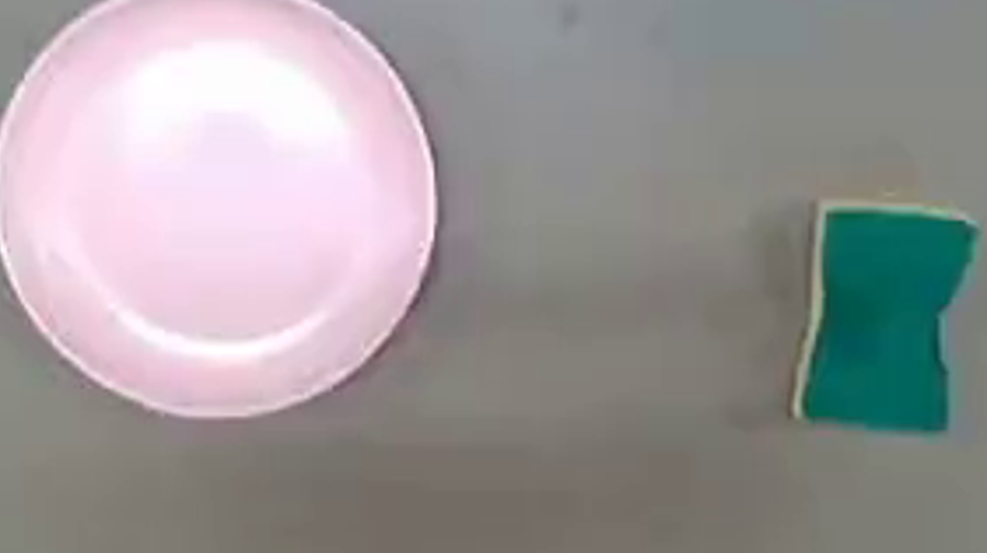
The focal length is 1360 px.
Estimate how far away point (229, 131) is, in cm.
62.6
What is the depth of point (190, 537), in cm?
65.6
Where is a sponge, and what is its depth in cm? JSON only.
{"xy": [887, 260], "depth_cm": 61.2}
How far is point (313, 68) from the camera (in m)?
0.619
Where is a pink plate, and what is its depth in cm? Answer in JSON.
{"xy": [218, 190], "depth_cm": 63.0}
